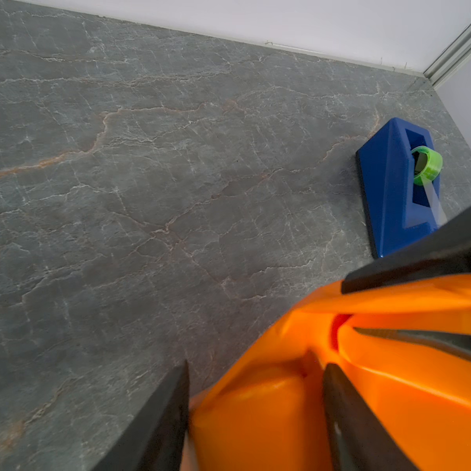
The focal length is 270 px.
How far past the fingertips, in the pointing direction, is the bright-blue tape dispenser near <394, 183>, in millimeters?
225
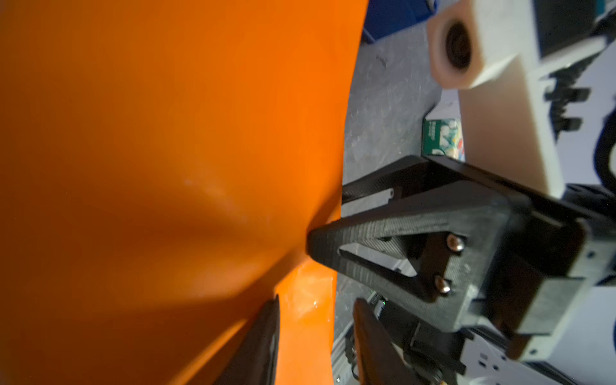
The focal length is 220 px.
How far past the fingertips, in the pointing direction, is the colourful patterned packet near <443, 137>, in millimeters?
317
